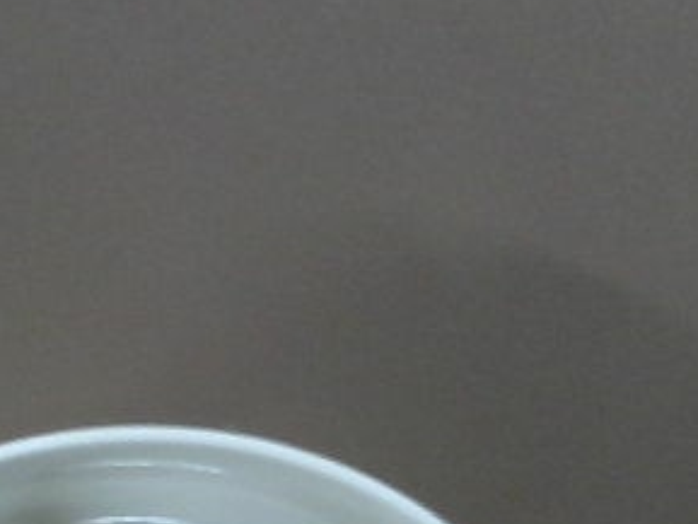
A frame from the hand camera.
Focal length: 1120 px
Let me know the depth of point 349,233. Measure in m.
0.183 m
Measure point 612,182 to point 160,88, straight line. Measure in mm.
76 mm
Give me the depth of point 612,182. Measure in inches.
7.6 in
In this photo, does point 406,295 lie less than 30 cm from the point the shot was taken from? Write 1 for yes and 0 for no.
1
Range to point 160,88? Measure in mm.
178 mm
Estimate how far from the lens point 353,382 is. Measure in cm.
18.1 cm
